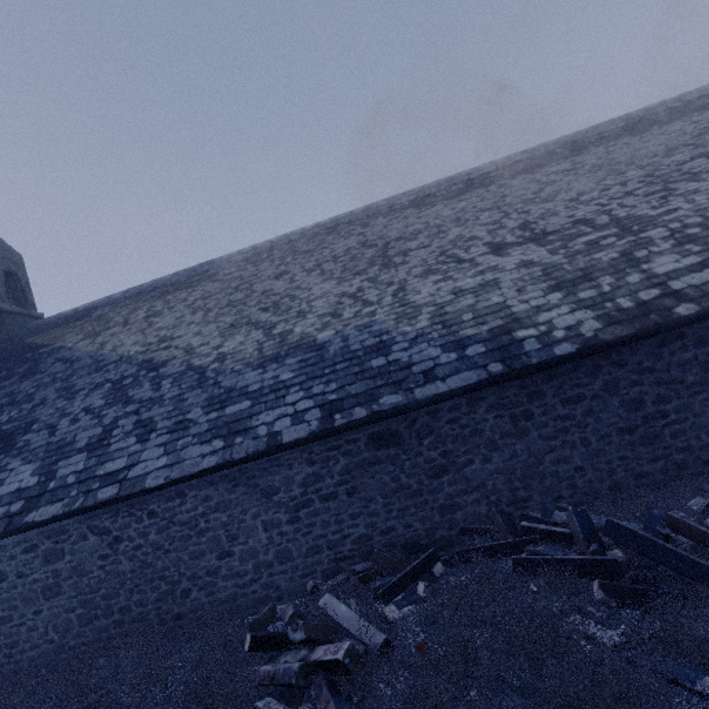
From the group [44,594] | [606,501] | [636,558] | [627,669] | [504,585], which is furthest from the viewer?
[44,594]

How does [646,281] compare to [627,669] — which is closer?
[627,669]

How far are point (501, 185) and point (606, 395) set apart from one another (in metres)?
8.30

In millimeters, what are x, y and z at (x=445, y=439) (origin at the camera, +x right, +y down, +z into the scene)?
(1566, 1494, 7690)

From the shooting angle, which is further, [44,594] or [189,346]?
[189,346]

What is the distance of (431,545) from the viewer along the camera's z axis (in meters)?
7.57

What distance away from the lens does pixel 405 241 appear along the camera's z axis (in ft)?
40.3

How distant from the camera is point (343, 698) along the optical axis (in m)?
4.48

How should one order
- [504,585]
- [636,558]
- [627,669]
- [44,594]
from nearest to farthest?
[627,669], [636,558], [504,585], [44,594]

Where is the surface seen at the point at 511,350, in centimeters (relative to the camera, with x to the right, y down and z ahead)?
(275, -6, 790)

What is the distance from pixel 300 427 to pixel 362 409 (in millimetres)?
1159

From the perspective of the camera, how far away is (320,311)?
10529 mm

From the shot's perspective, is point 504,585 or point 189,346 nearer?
point 504,585

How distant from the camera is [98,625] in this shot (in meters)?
7.79

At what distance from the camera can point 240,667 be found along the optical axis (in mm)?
5690

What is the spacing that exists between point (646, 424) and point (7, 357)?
17.0m

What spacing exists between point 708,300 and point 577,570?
515cm

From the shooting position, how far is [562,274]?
913 centimetres

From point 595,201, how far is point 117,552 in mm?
13078

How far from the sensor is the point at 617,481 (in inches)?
295

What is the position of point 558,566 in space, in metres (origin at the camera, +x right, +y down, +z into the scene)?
(2.58, 2.70, 5.63)

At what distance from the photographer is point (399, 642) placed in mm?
5153

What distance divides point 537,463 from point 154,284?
42.7 ft
